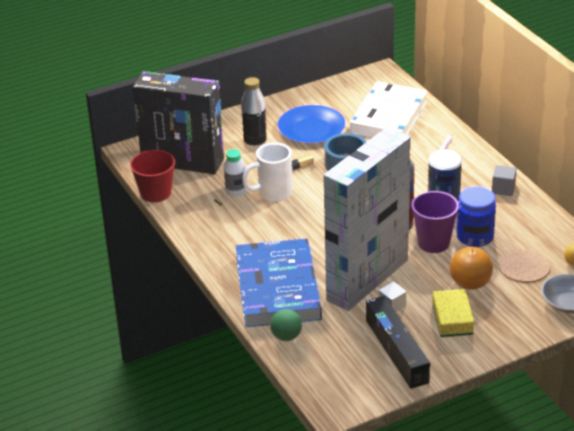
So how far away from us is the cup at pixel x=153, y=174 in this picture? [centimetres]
about 302 cm
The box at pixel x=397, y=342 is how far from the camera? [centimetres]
about 255 cm
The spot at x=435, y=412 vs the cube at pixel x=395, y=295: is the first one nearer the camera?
no
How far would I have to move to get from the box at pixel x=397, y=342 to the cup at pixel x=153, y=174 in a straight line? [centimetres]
about 73 cm
